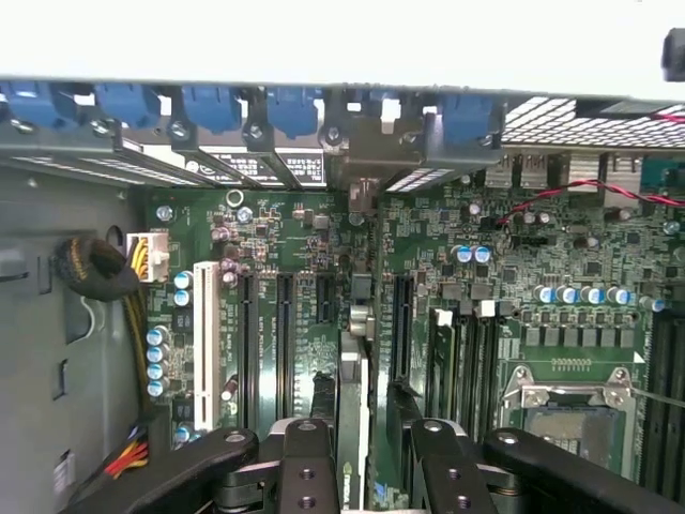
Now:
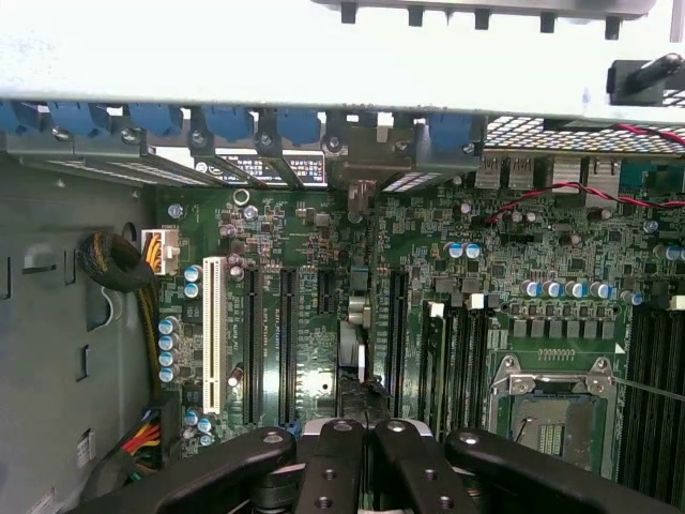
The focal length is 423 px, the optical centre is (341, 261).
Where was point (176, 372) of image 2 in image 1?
[166, 385]
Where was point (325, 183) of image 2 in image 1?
[324, 183]
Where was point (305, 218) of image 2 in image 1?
[303, 221]
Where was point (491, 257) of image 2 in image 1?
[502, 261]
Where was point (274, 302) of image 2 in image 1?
[270, 310]
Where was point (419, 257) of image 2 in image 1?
[424, 261]
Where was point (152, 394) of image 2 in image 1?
[141, 410]
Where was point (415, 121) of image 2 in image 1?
[425, 110]
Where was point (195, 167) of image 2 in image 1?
[185, 166]
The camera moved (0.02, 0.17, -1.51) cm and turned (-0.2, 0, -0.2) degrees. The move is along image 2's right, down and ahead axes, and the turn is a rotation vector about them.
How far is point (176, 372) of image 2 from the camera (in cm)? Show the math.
Same point in image 1: (166, 385)
Lens distortion: small
Without the rotation = (166, 385) rotated by (0.2, 0, 0.2) degrees = (166, 383)
Disparity in y = 383 − 372 = 11 px
Pixels from centre = 383 − 261 = 122 px
Depth = (focal length × move down − pixels from centre × move ahead) ÷ disparity = (423 × 0.17 − 122 × (-1.51)) ÷ 11 = (71.91 − (-184.22)) ÷ 11 = 256.13 ÷ 11 = 23.3 cm
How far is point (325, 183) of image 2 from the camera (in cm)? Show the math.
Same point in image 1: (324, 183)
Lens distortion: small
Without the rotation = (324, 183) rotated by (0.2, 0, 0.2) degrees = (324, 181)
Disparity in y = 181 − 183 = -2 px, too small to triangulate
Depth ≈ 21.0 cm
